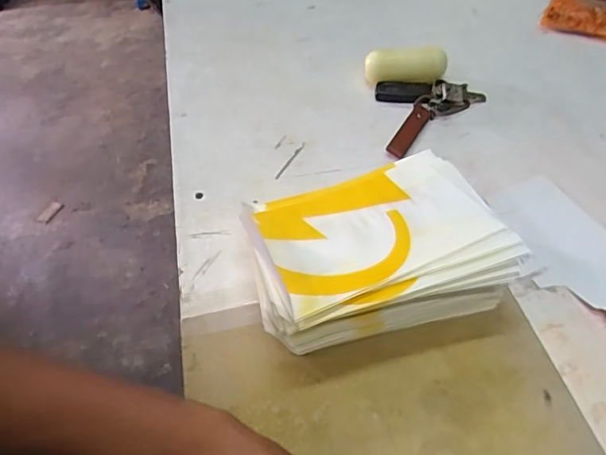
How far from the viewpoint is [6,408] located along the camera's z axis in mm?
317

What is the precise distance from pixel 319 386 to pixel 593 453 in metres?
0.20

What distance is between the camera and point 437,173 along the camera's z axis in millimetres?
421

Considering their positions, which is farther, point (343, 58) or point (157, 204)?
point (157, 204)

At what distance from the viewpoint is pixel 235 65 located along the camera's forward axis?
694 mm

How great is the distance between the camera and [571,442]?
336mm

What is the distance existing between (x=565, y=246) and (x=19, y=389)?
45.9 cm

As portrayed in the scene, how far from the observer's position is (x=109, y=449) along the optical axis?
29.7 centimetres

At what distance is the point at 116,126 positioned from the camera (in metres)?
1.81

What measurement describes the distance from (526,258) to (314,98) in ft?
1.08

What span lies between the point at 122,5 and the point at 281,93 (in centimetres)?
210.0

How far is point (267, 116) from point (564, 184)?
347 millimetres

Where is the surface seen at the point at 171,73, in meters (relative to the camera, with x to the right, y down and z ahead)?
(-0.187, -0.218, 0.682)

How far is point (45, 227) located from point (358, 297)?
4.734 feet

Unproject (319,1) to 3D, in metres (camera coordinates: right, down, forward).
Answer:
(0.026, -0.363, 0.773)

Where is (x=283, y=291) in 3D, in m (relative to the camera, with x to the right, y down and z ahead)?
(-0.014, 0.045, 0.337)

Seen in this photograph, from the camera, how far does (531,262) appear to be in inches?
17.10

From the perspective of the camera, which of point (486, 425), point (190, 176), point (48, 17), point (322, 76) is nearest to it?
point (486, 425)

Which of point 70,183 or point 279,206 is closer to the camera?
point 279,206

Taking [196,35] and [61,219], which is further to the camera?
[61,219]

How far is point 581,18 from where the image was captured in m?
0.65

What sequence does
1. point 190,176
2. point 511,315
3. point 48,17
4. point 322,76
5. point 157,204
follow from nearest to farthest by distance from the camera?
point 511,315 → point 190,176 → point 322,76 → point 157,204 → point 48,17

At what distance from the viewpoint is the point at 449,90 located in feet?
1.88
